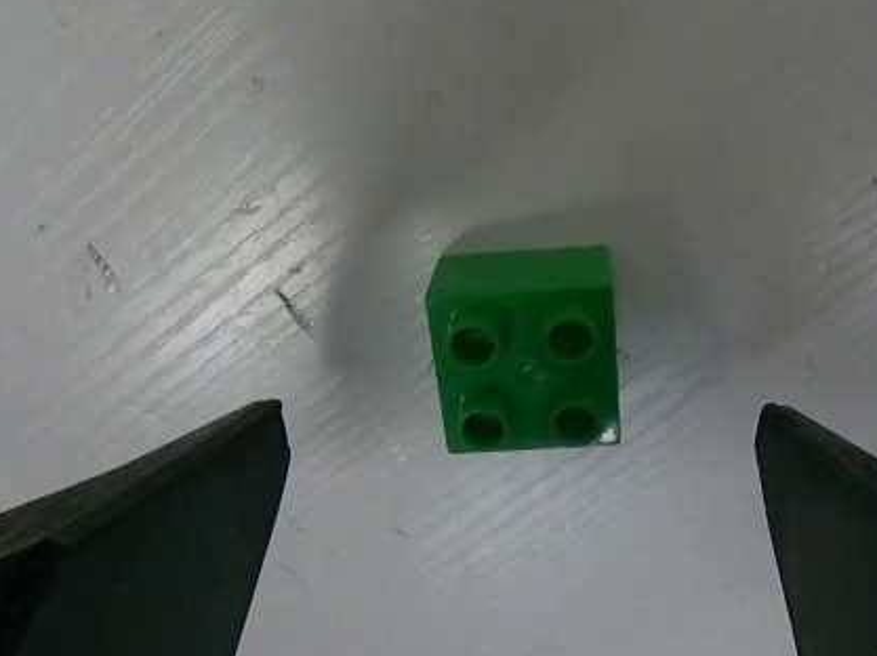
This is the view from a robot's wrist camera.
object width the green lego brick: 30 mm
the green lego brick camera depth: 136 mm
